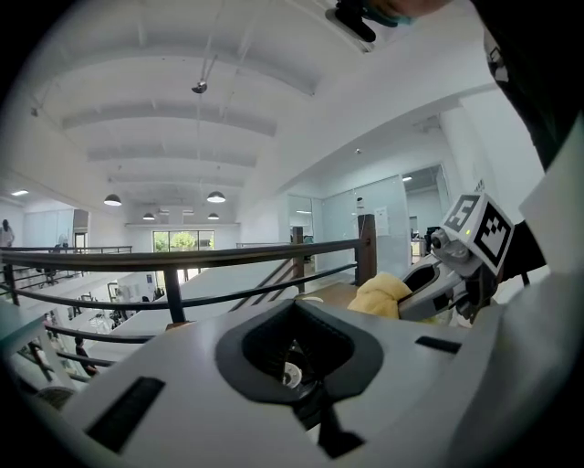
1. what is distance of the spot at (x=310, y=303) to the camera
0.10 m, roughly.
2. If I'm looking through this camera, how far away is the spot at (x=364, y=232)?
That's 1.40 m.
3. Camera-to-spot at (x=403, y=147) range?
Around 2.22 m.
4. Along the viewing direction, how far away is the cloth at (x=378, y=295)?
That's 0.15 m.
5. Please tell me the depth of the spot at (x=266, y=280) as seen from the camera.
Around 2.22 m.
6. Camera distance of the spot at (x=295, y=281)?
I'd estimate 0.84 m.
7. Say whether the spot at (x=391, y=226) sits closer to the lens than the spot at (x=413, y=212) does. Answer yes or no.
Yes.
